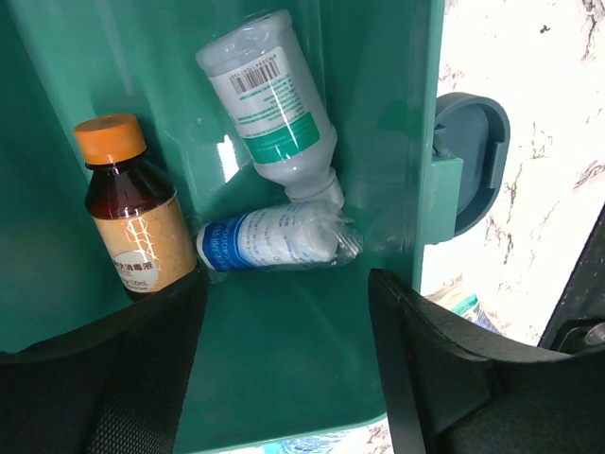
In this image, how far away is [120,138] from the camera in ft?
0.55

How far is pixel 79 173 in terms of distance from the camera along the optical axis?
0.21 meters

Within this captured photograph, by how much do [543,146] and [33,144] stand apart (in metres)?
0.30

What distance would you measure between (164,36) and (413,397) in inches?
7.44

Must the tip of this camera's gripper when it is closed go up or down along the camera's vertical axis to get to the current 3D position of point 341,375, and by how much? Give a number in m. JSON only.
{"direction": "down", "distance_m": 0.051}

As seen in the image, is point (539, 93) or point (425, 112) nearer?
point (425, 112)

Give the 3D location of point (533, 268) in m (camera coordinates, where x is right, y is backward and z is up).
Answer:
(0.187, -0.302, -0.030)

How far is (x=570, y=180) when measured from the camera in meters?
0.26

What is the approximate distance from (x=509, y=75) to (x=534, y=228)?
12.3 cm

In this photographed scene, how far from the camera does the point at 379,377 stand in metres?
0.17

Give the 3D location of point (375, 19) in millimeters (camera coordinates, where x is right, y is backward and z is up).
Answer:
(22, -117, 68)

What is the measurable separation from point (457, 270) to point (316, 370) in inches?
6.39

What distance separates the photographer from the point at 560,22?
0.20 m

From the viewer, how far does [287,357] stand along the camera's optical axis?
0.632ft

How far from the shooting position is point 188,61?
0.19 meters

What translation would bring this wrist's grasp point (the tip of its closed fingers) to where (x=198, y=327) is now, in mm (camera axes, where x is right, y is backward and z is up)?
(-32, 13, -17)

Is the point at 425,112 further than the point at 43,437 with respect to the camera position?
Yes

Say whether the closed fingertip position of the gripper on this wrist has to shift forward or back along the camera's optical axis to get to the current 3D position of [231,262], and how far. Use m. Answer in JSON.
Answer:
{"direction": "forward", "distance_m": 0.057}

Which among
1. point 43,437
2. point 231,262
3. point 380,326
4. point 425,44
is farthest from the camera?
point 231,262

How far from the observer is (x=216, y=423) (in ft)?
0.55

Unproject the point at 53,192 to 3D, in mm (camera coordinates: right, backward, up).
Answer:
(-128, -185, 20)

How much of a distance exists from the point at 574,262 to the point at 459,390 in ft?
1.01

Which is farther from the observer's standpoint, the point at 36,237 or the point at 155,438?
the point at 36,237

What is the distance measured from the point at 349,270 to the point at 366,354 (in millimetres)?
44

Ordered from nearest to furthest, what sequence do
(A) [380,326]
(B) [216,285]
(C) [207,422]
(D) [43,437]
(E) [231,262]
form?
(D) [43,437] < (A) [380,326] < (C) [207,422] < (E) [231,262] < (B) [216,285]

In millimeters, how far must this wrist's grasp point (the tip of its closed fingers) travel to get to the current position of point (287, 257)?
37

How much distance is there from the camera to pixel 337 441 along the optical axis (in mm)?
363
